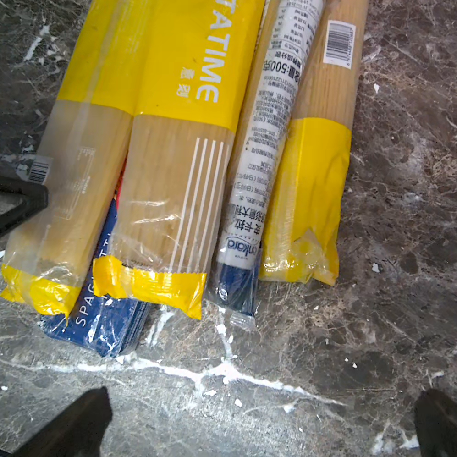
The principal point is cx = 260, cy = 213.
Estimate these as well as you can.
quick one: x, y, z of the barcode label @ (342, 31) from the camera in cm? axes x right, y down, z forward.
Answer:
[6.9, -15.6, 26.1]
